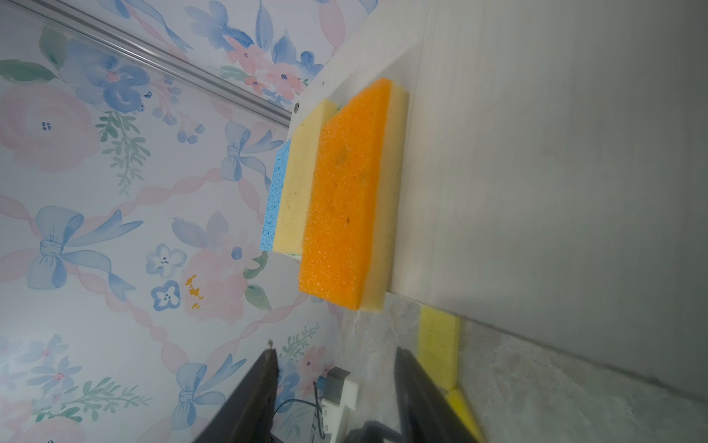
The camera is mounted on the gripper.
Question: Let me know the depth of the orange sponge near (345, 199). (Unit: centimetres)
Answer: 13.7 cm

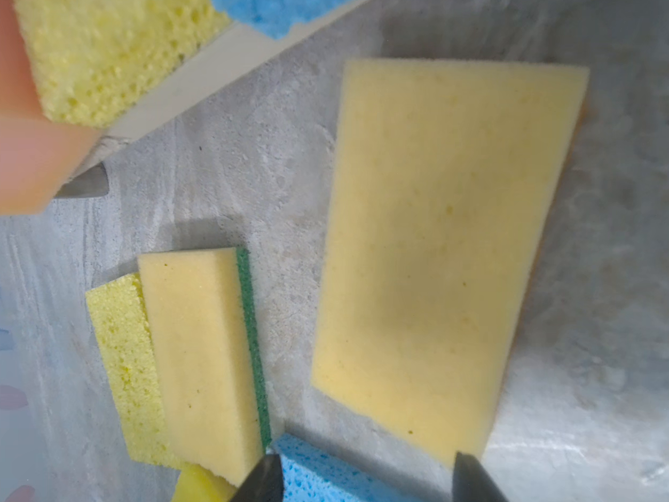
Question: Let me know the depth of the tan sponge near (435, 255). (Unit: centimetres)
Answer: 10.9 cm

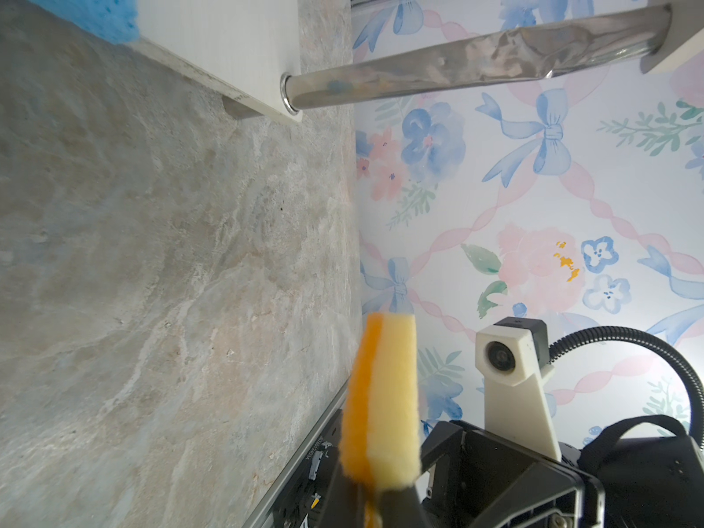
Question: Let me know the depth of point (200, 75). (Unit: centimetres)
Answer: 19.5 cm

